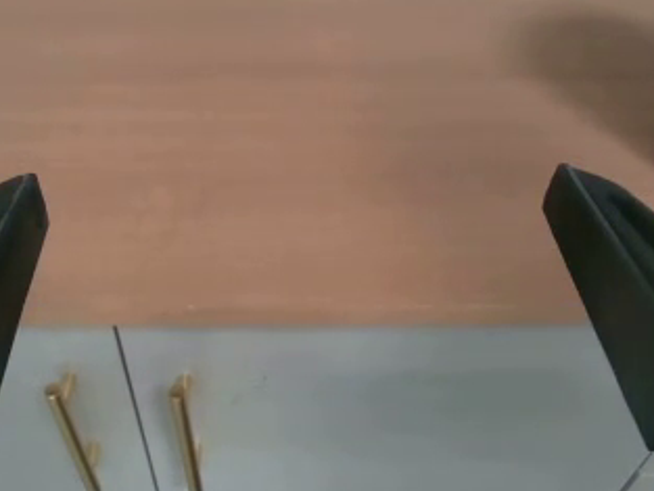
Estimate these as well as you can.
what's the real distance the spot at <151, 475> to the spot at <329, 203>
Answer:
10 inches or so.
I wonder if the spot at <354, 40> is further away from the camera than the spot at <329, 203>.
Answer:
Yep
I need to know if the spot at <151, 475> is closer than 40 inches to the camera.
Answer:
Yep
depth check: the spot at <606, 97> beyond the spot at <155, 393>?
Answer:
Yep
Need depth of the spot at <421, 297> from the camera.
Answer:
The depth is 16 inches.
